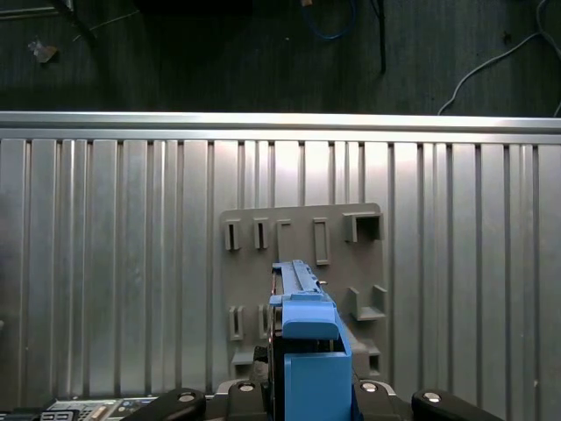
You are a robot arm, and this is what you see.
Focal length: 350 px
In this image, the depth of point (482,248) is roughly 46.1 cm.
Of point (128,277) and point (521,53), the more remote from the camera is point (521,53).
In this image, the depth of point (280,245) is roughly 43.5 cm.
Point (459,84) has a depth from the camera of 132.2 cm.
